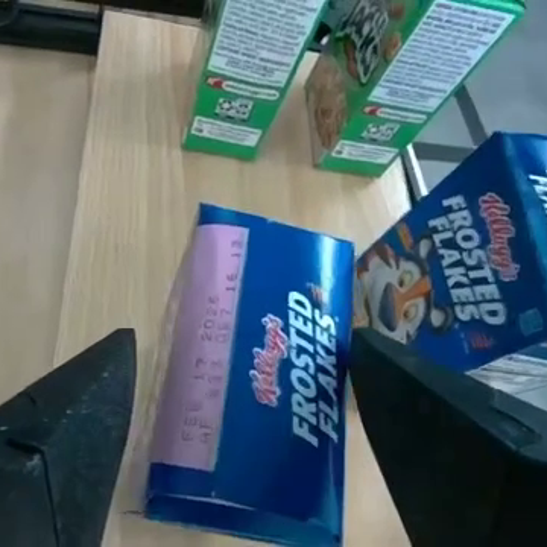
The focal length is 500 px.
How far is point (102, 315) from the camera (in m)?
0.232
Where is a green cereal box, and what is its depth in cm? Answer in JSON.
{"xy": [404, 47], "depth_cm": 21.7}
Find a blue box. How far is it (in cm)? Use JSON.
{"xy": [249, 427], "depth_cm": 9.3}
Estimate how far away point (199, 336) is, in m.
0.102
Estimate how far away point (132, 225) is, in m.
0.255
